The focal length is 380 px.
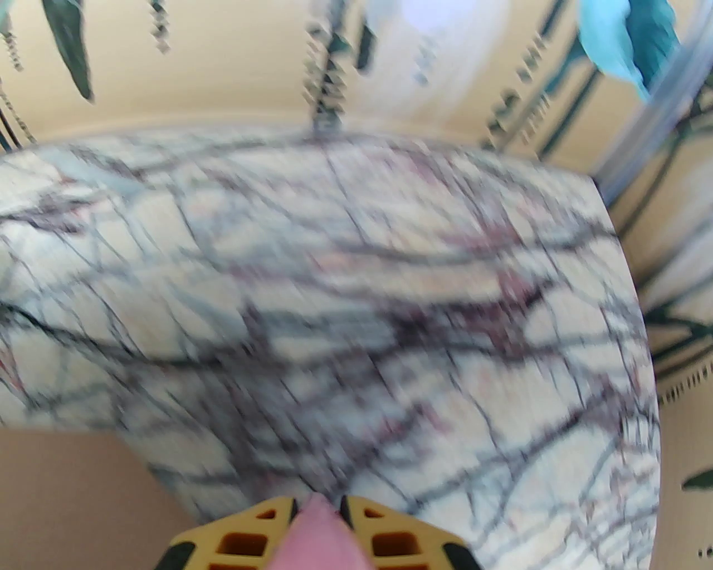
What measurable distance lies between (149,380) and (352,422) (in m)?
0.142

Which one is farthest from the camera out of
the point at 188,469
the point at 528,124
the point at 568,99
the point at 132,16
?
the point at 528,124

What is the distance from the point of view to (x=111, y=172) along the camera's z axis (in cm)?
31.0

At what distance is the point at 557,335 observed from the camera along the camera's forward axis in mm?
278

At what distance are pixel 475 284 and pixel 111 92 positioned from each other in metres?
0.412

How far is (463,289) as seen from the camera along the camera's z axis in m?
0.287

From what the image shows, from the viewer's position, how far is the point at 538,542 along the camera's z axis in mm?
199

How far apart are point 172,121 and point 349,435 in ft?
1.147

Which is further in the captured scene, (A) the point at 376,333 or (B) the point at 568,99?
(B) the point at 568,99

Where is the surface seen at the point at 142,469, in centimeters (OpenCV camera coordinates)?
(-11.9, 12.1, 20.7)

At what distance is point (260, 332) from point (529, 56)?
0.365 m

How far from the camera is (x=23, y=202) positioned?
0.947 feet

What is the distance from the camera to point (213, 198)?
0.303m

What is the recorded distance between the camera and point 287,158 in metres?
0.330

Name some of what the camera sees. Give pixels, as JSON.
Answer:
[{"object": "pink strip", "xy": [321, 537]}]

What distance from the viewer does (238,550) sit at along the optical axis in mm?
65

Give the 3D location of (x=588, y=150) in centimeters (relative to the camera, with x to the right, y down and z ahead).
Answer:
(36.0, -18.6, 37.1)

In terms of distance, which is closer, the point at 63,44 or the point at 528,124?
the point at 63,44
